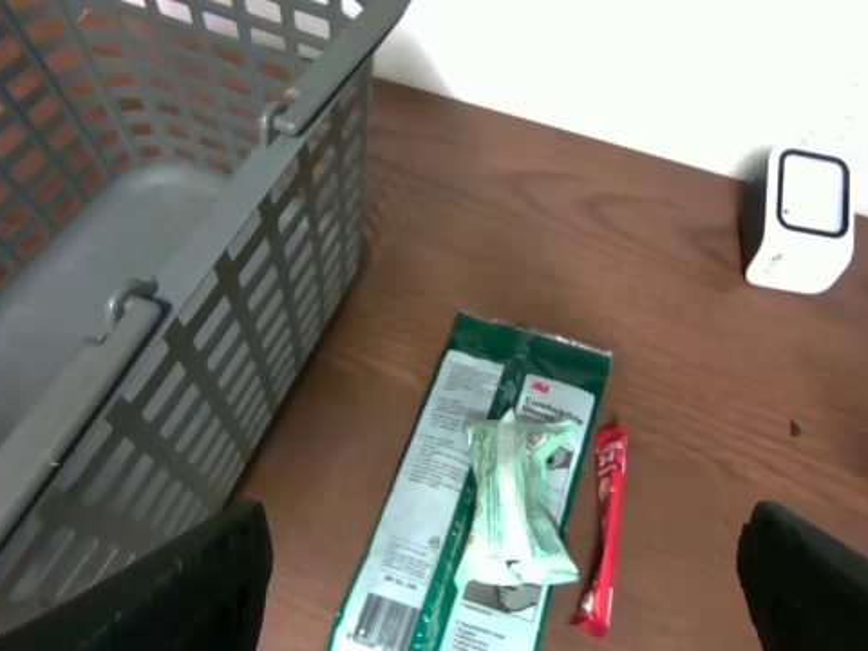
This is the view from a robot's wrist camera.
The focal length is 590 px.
Of the green packet at column 527, row 371 and the pale green pouch at column 516, row 550, the object farther from the gripper's fingertips is the green packet.
The way the green packet at column 527, row 371 must go, vertically in the frame, to land at the slim red sachet at column 592, row 617 is down.
With respect to the fingertips, the slim red sachet at column 592, row 617 shows up on the right side of the frame.
